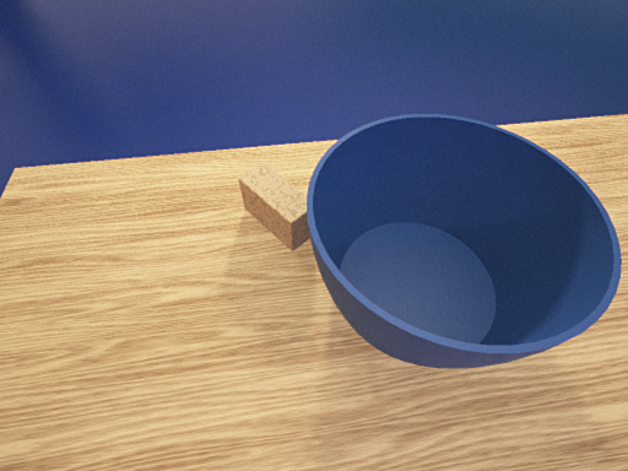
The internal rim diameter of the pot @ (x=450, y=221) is 168 millimeters.
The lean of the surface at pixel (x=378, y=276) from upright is 90°.
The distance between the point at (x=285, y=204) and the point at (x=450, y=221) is 144 millimeters.
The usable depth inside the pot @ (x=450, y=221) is 95 millimeters.
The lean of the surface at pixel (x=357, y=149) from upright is 6°.
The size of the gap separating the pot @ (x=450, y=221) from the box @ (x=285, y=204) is 16 millimeters.
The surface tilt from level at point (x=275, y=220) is 89°.
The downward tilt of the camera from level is 54°.
